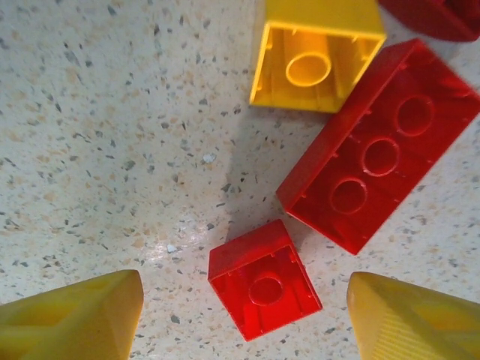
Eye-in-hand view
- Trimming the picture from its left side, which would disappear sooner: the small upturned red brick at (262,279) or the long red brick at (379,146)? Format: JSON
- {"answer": "the small upturned red brick"}
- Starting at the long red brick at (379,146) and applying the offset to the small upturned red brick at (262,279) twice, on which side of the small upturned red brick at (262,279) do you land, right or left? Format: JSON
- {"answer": "left"}
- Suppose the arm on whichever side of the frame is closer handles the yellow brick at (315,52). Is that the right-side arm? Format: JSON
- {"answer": "yes"}
